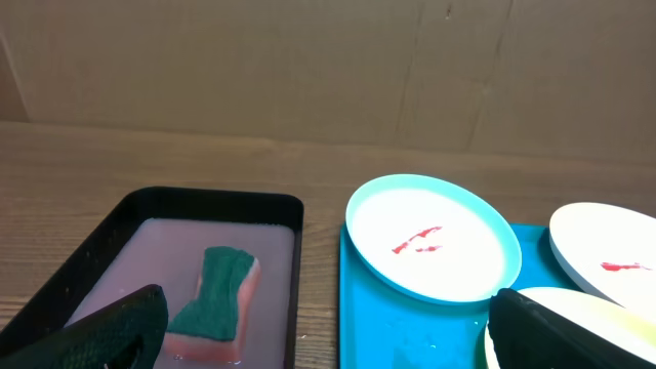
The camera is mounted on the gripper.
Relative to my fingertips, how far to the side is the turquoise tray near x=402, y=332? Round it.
6 cm right.
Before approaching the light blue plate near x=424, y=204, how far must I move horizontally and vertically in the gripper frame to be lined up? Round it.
12 cm right and 13 cm down.
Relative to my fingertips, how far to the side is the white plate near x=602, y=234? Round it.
32 cm right.
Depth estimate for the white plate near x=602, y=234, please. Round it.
39 cm.
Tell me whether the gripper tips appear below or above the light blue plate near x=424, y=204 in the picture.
Below.
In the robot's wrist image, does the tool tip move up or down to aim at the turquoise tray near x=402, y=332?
Down.
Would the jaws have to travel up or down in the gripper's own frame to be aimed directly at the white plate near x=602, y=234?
Down.
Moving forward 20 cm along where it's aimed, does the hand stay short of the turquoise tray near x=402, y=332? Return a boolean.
False
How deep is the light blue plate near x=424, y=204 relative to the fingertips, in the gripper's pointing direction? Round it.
29 cm.
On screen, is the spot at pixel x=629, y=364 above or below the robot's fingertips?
Below.
